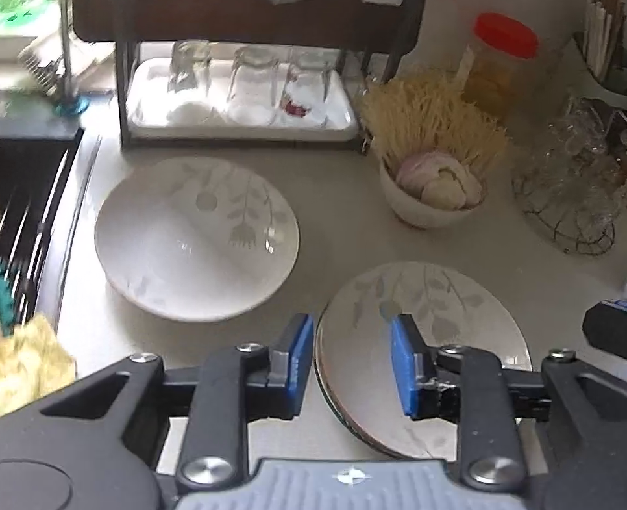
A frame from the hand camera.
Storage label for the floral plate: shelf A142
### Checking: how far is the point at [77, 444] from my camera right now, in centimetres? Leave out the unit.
7

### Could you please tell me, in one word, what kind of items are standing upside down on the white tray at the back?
Glasses

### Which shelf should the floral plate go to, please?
Shelf A142

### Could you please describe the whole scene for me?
A gripper with blue-padded fingers reaches over a pale counter holding floral-patterned dishes. Behind them are a white tray with clear glasses on a rack, a small bowl of pale food, and a jar with a red top. A dark rack and a yellow cloth are at the left, and a wire basket of clear items is at the right.

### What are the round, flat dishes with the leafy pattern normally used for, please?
Serving or eating food

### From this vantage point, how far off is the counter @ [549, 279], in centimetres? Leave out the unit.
52

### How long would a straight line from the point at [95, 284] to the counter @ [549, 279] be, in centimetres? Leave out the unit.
47

